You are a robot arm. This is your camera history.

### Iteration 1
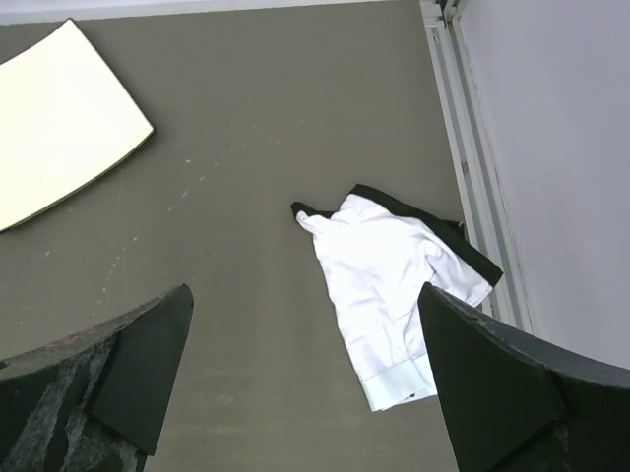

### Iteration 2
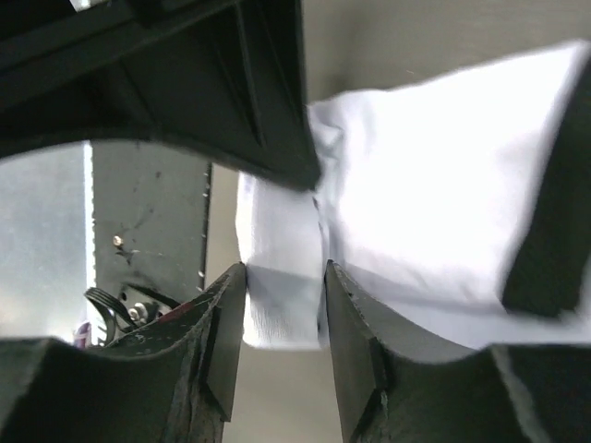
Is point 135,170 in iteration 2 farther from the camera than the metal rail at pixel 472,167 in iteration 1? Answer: No.
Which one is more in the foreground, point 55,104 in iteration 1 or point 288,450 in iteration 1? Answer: Point 288,450 in iteration 1.
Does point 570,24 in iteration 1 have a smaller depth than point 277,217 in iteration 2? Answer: No.
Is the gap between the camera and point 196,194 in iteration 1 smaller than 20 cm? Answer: No.
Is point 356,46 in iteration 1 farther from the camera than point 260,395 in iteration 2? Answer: Yes.
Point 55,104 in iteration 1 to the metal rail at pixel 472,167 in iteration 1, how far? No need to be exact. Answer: 52 cm.
